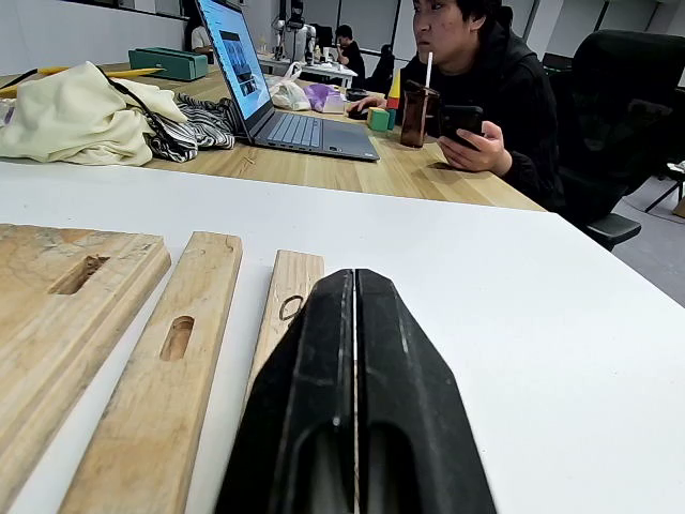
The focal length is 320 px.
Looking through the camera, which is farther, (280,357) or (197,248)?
(197,248)

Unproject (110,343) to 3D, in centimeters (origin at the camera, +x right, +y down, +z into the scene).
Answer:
(-13.1, 4.1, 17.9)

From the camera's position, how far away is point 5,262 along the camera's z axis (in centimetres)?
19.5

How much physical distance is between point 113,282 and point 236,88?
1.664 feet

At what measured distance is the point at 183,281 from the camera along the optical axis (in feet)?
0.69

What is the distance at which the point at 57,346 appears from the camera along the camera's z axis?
15.4 centimetres

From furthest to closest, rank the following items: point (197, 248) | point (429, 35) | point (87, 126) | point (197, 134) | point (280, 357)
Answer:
1. point (429, 35)
2. point (197, 134)
3. point (87, 126)
4. point (197, 248)
5. point (280, 357)

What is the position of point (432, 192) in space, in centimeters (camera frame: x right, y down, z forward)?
(13.9, -12.6, 53.3)

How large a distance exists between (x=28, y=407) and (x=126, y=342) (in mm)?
60

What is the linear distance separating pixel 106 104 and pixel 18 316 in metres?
0.33

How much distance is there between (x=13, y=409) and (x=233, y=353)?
93 millimetres

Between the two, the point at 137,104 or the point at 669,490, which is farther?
the point at 137,104

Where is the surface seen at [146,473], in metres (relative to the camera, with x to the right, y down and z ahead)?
(-0.073, 0.074, 0.117)

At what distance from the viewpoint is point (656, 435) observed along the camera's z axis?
0.627ft

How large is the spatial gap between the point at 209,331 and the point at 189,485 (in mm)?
73

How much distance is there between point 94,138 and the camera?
14.70 inches

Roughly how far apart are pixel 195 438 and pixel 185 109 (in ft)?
1.99

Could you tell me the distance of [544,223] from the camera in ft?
1.59

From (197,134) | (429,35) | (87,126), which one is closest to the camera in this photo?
(87,126)

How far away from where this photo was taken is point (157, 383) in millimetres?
147

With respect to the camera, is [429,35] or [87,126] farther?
[429,35]

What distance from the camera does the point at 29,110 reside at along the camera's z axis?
0.34 m

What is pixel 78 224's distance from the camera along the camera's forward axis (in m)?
0.28
